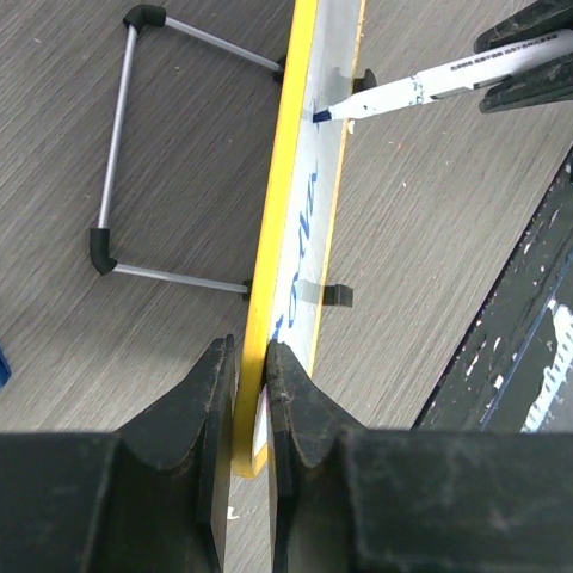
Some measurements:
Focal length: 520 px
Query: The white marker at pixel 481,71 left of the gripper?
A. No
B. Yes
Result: A
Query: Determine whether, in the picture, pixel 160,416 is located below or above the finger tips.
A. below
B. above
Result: A
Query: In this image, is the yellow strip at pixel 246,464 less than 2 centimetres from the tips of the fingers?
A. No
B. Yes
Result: A
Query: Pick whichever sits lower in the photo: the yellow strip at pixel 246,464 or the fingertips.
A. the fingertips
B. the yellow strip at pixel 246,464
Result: B
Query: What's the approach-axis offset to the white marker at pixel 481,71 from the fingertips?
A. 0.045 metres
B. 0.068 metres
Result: B
